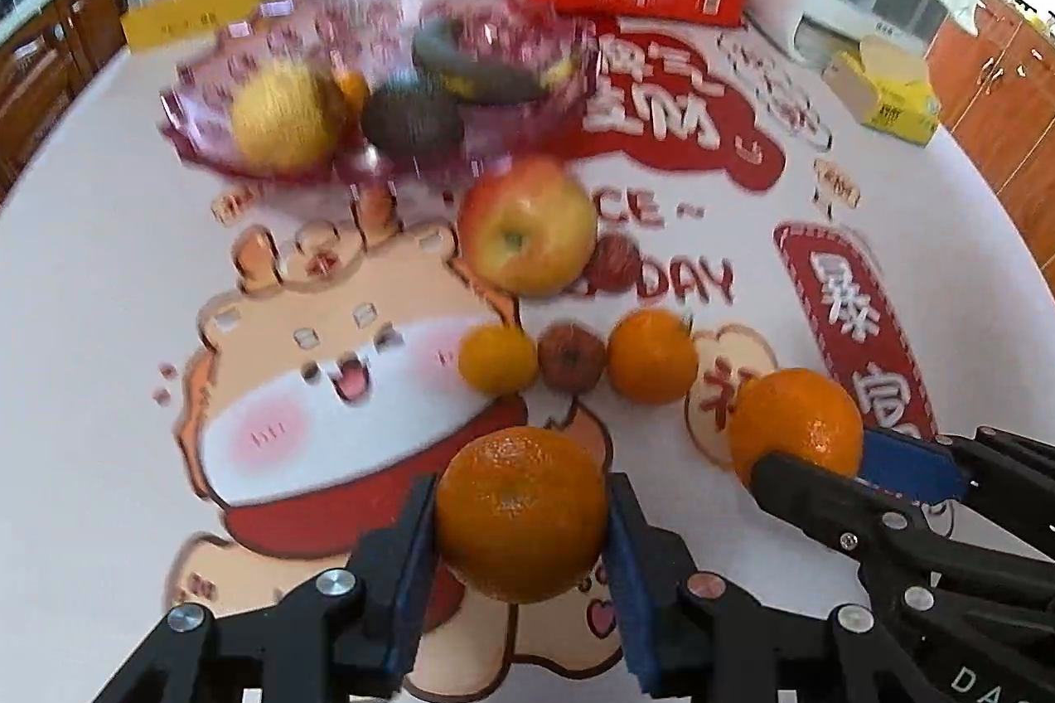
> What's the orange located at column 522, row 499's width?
About 3.7 cm.
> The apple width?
About 6.5 cm.
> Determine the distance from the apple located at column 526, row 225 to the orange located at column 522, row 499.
About 15.2 cm.
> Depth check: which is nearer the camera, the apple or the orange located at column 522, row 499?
The orange.
